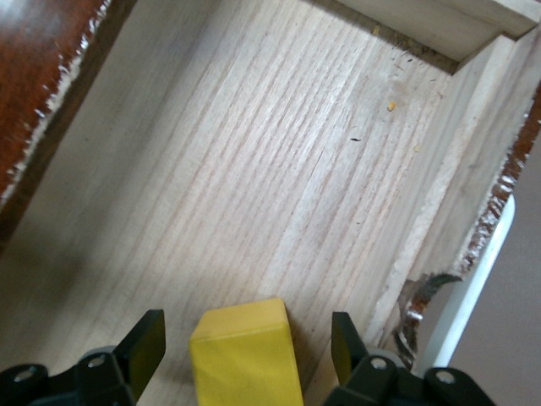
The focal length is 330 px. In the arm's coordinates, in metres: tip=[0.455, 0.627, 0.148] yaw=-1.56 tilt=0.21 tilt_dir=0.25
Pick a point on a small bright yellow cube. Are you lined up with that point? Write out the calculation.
Small bright yellow cube: at (245, 355)
Spot straight below the gripper: (252, 320)
Error right in the picture ≈ -0.002 m
Error up in the picture ≈ -0.016 m
Picture right, in the arm's axes = (cos(yaw), sin(yaw)) = (cos(-1.56), sin(-1.56)) = (0.011, -1.000)
Picture up, in the arm's axes = (-sin(yaw), cos(yaw)) = (1.000, 0.011)
Move = error right × picture right + error up × picture up = -0.002 × (0.011, -1.000) + (-0.016) × (1.000, 0.011) = (-0.016, 0.002) m
New position = tip + move = (0.455, 0.627) + (-0.016, 0.002) = (0.439, 0.629) m
Length of the move = √((-0.016)² + 0.002²) = 0.016 m
Lined up (within 0.02 m)? 0.016 < 0.02, so yes
